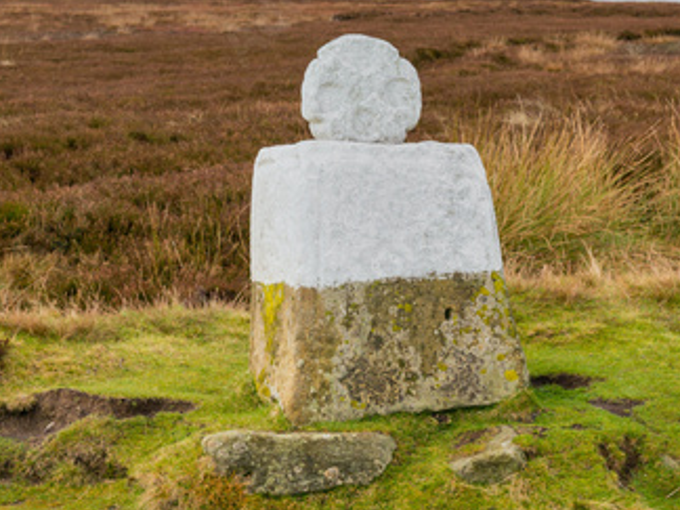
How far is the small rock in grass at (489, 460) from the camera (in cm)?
374.4
